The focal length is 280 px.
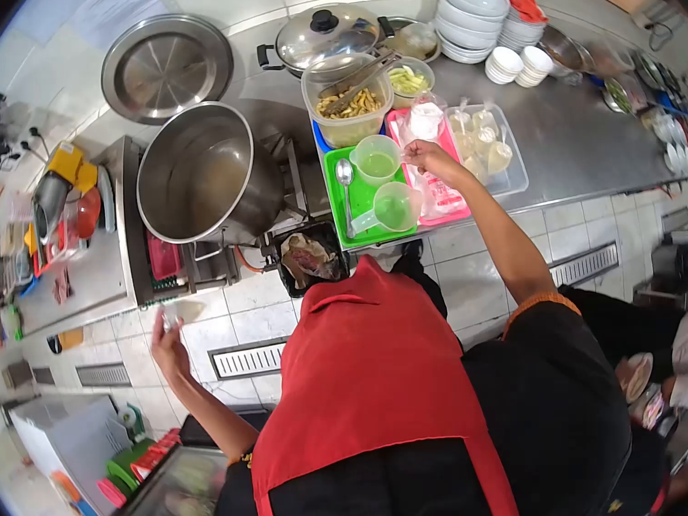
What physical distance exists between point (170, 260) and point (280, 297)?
0.709m

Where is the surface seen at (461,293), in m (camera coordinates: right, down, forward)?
(0.672, 0.204, 1.506)

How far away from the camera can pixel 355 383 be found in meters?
0.261

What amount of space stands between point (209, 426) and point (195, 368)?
4.922 feet

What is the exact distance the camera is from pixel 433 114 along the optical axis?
1.710 feet

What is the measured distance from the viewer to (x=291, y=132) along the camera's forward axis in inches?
44.04

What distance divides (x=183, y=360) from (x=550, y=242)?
193.3 centimetres

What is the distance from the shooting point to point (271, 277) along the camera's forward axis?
1.553 metres

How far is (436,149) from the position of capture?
0.478 meters

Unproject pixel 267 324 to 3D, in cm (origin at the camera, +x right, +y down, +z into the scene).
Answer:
(-44.6, 38.2, 155.7)

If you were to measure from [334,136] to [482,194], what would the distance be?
0.325 metres

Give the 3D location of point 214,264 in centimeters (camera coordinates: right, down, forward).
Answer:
(-69.7, 3.2, 139.0)

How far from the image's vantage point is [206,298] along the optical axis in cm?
156.7

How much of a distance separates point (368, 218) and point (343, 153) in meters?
0.185

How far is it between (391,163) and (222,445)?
2.262 feet

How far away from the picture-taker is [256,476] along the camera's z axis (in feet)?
0.621

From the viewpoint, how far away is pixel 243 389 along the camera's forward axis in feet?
4.979

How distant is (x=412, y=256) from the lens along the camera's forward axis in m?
1.341
